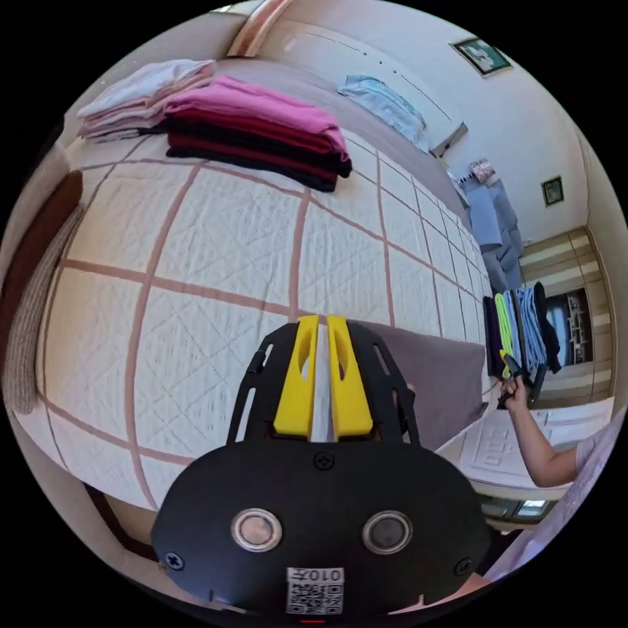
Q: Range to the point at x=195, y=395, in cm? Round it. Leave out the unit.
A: 16
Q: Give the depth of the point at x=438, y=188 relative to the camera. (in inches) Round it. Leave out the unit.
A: 26
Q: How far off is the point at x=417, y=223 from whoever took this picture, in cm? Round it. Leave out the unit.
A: 42
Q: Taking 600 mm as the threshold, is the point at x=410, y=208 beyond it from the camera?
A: No.
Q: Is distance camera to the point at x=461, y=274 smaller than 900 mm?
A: Yes.
